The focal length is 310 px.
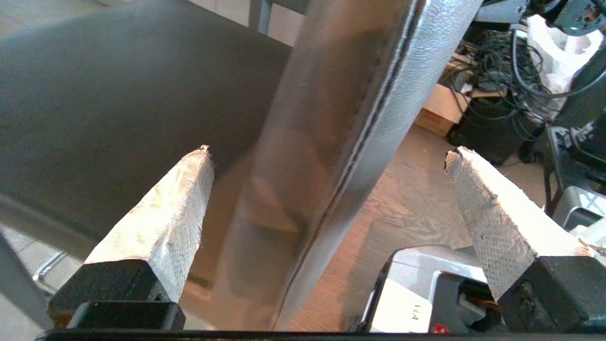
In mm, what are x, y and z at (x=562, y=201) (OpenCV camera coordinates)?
(382, 42, 450)

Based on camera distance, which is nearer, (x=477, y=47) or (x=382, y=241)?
(x=382, y=241)

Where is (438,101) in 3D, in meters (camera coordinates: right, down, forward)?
(0.577, -0.312, 1.318)

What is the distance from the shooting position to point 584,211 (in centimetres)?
42.7

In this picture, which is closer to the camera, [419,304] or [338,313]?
[419,304]

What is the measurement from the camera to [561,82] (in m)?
1.189

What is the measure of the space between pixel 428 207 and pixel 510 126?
0.510 meters

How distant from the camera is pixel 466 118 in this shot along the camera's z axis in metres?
1.311

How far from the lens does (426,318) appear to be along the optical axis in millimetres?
553

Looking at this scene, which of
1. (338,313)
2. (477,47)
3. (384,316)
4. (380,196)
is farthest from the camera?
(477,47)

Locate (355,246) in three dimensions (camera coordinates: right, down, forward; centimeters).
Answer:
(16.0, 22.1, 94.8)

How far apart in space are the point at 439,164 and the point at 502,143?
0.273 meters

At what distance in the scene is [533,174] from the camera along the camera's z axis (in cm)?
137.8

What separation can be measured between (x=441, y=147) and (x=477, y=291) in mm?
892

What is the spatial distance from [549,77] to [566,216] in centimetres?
107.9

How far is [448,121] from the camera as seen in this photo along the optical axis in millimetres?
1300

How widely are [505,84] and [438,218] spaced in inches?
25.80

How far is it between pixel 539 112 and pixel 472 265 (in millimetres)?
932

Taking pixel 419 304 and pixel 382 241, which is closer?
pixel 419 304

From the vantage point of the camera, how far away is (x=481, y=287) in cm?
62.2

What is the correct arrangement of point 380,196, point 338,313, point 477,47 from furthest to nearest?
point 477,47 → point 380,196 → point 338,313

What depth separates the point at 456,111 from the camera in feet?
4.265

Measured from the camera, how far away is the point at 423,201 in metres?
1.154
